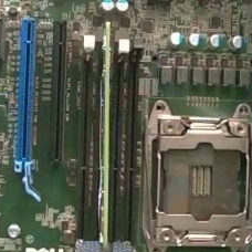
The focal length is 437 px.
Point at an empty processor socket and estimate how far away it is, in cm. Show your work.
Position in the image: (198, 177)
Opposite edges: (200, 245), (202, 116)
Apparent span = √((202 − 200)² + (245 − 116)²) = 129 px
Real span ≈ 8.4 cm
Distance = focal length × real span ÷ apparent span = 437 × 8.4 ÷ 129 = 28.5 cm
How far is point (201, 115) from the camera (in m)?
0.29
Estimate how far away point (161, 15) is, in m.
0.29
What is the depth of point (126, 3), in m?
0.28
